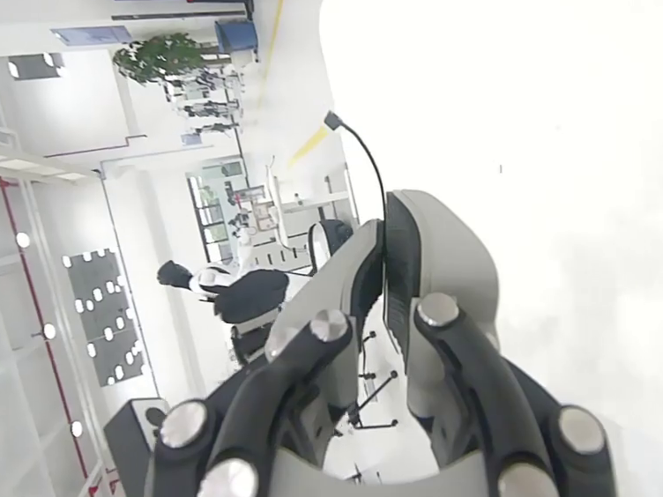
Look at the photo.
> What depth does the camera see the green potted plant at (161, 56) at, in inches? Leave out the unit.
212.9
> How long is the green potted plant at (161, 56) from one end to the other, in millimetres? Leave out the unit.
1153
